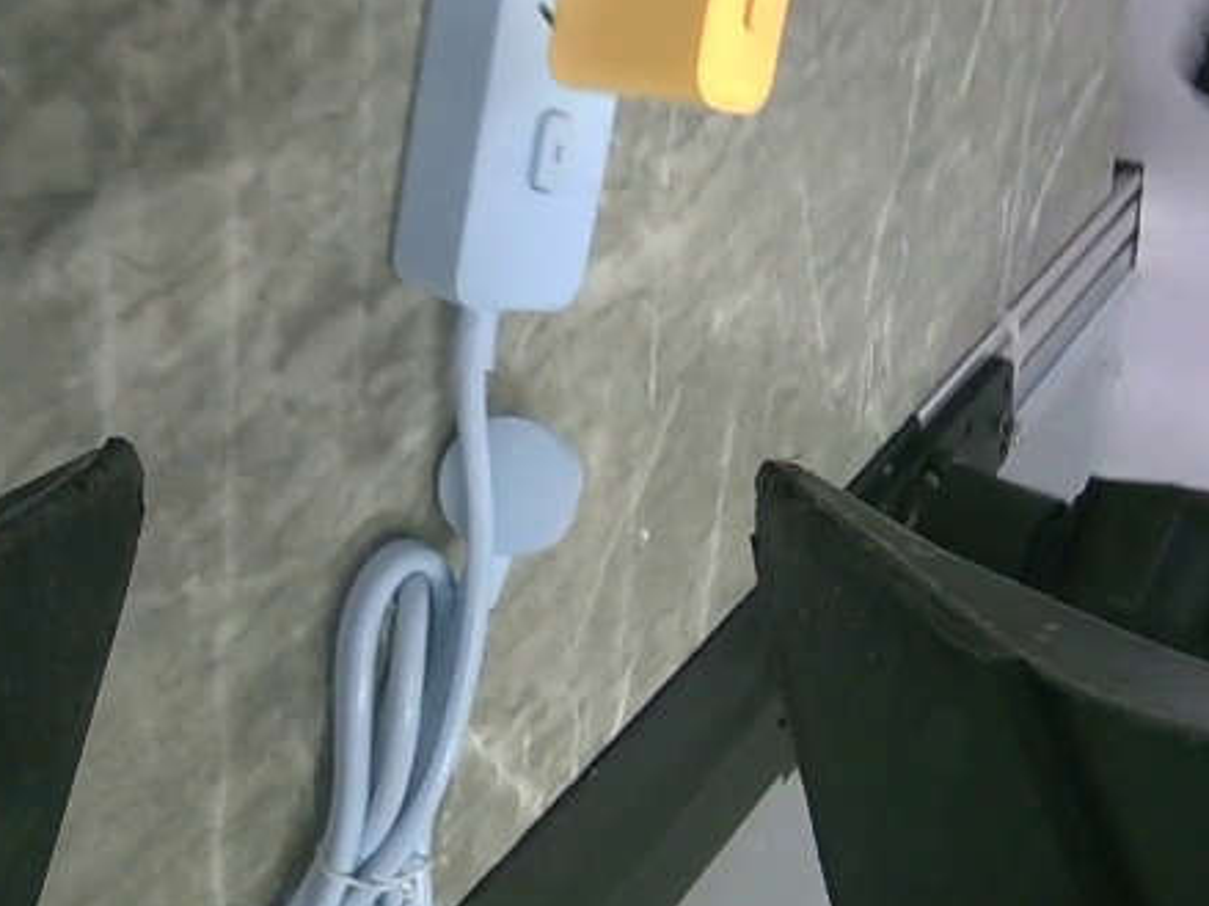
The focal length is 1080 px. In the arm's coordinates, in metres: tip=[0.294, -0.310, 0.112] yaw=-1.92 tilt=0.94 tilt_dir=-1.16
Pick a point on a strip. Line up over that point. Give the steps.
Strip: pixel (505, 45)
Going straight down, the gripper lands at: (117, 334)
Error right in the picture ≈ 0.081 m
Error up in the picture ≈ 0.056 m
Picture right, in the arm's axes = (cos(yaw), sin(yaw)) = (cos(-1.92), sin(-1.92)) = (-0.342, -0.940)
Picture up, in the arm's axes = (-sin(yaw), cos(yaw)) = (0.940, -0.342)
Move = error right · picture right + error up · picture up = 0.081 · (-0.342, -0.940) + 0.056 · (0.940, -0.342) = (0.025, -0.095) m
New position = tip + move = (0.294, -0.310) + (0.025, -0.095) = (0.319, -0.405) m
Length of the move = √(0.025² + (-0.095)²) = 0.098 m
Already lined up (within 0.02 m)? 0.098 ≥ 0.02, so no
